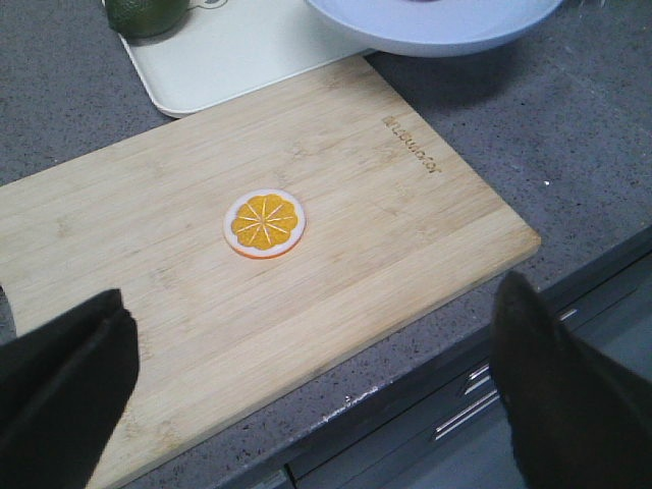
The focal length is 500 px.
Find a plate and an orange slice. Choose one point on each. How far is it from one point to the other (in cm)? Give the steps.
Plate: at (411, 28), depth ~ 43.2 cm
Orange slice: at (266, 219), depth ~ 35.1 cm
Gap in the image plane ~ 20.1 cm
Depth gap = 43.2 - 35.1 = 8.1 cm
Straight-line distance = sqrt(gap in the image plane**2 + depth gap**2) = sqrt(20.1**2 + 8.1**2) = 21.7 cm
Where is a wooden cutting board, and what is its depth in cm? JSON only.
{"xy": [409, 229], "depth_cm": 34.6}
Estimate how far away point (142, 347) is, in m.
0.301
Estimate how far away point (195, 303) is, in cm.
31.7
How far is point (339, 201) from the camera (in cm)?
36.2
